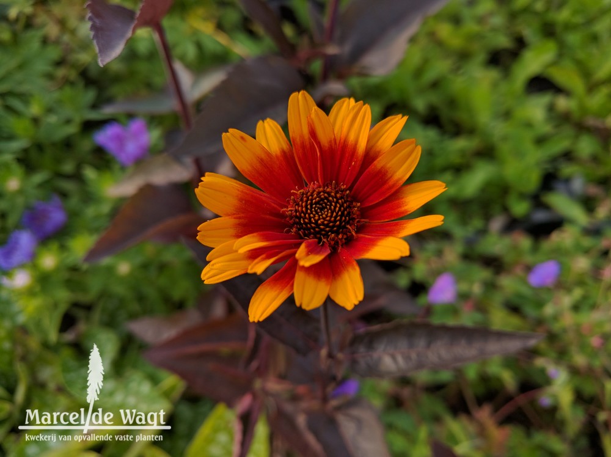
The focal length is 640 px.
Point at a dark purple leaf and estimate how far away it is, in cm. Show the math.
Location: (428, 347)
Edge pixels: (349, 353), (542, 336)
Span in the image = sqrt((542 - 349)**2 + (353 - 336)**2) = 194 px
Actual span ~ 6.0 cm
Distance from the camera = focal length * actual span / span in the image = 640 * 6.0 / 194 = 19.8 cm
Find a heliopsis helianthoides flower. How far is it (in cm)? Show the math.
Location: (313, 203)
Edge pixels: (203, 271), (415, 145)
Span in the image = sqrt((415 - 203)**2 + (271 - 145)**2) = 247 px
Actual span ~ 6.5 cm
Distance from the camera = focal length * actual span / span in the image = 640 * 6.5 / 247 = 16.8 cm
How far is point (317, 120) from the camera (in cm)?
16.6
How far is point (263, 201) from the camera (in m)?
0.170
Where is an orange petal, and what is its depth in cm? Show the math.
Location: (303, 134)
Edge pixels: (297, 93), (309, 182)
Span in the image = sqrt((309 - 297)**2 + (182 - 93)**2) = 90 px
Actual span ~ 2.4 cm
Distance from the camera = focal length * actual span / span in the image = 640 * 2.4 / 90 = 17.1 cm
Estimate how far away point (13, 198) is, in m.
0.271
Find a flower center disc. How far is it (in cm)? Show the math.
Location: (324, 214)
Edge pixels: (288, 204), (360, 223)
Span in the image = sqrt((360 - 288)**2 + (223 - 204)**2) = 74 px
Actual span ~ 2.0 cm
Distance from the camera = focal length * actual span / span in the image = 640 * 2.0 / 74 = 17.3 cm
